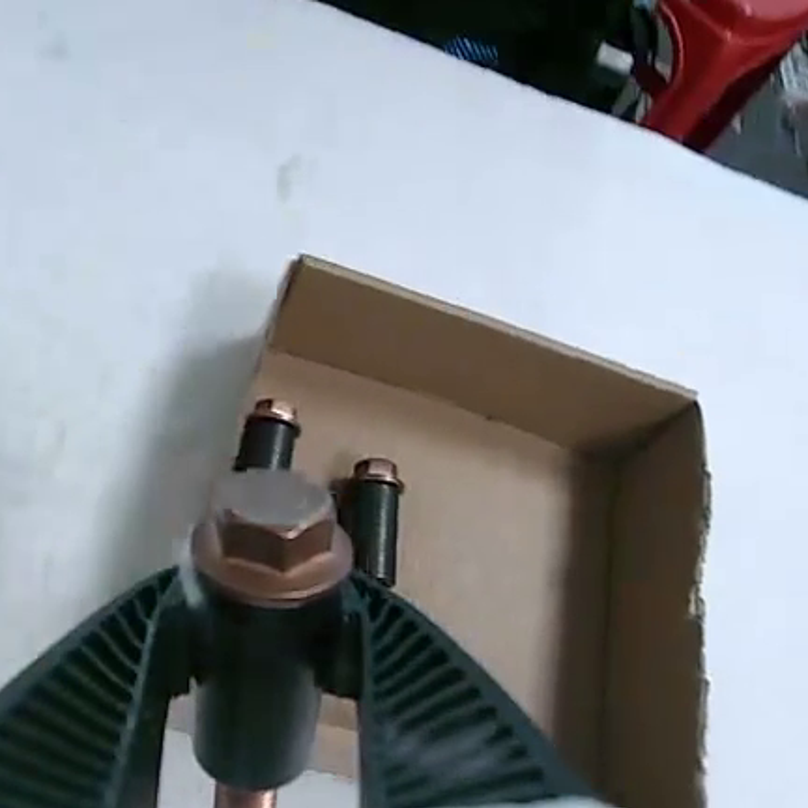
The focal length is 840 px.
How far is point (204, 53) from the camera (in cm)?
37.3
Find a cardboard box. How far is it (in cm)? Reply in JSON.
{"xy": [548, 459], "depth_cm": 32.2}
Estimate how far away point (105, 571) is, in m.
0.264
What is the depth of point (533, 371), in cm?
29.3
